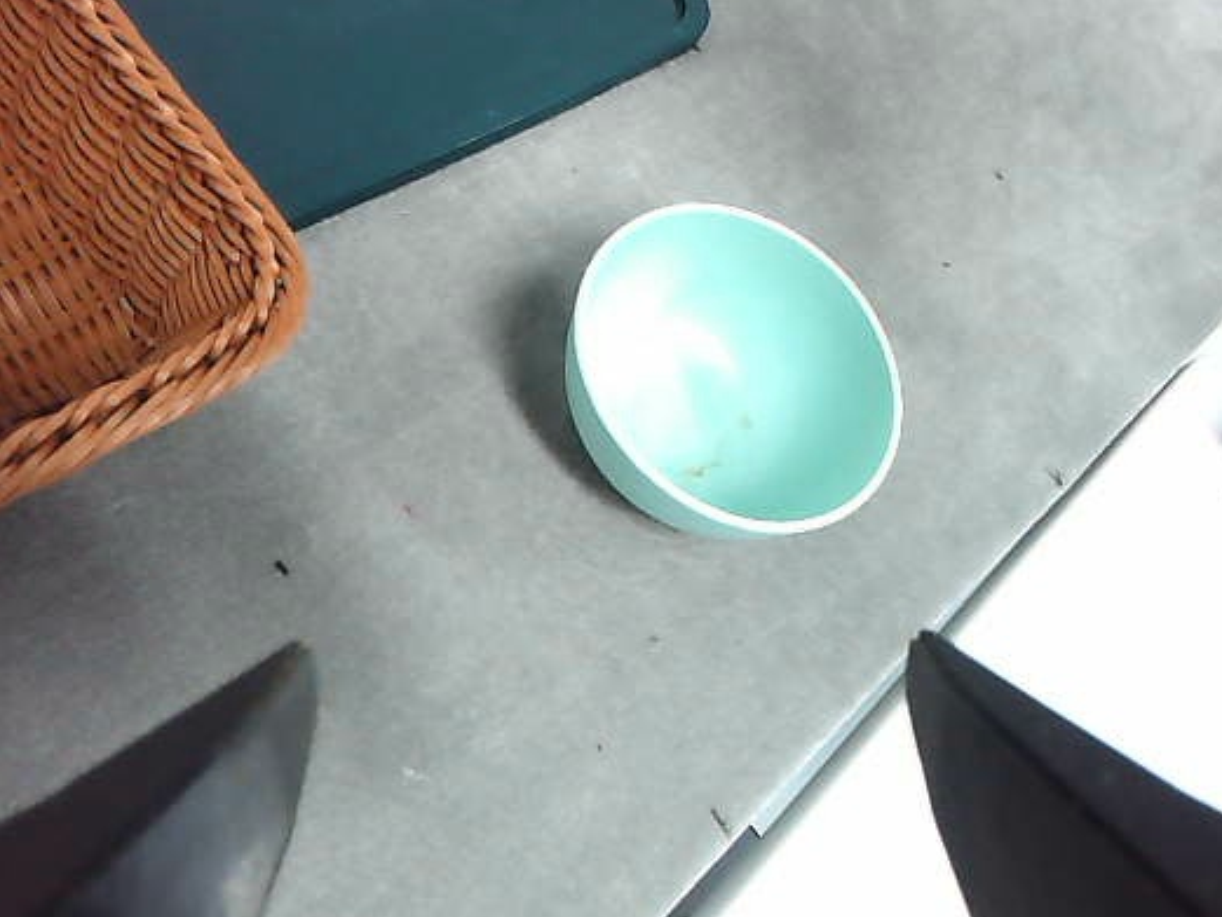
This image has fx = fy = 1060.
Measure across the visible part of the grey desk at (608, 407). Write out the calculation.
True span ~ 25.1 cm
Edge pixels: (396, 192), (881, 683)
Span in the image = sqrt((881 - 396)**2 + (683 - 192)**2) = 690 px
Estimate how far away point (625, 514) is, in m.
0.37
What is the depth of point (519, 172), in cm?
41.6
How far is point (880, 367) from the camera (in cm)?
37.4
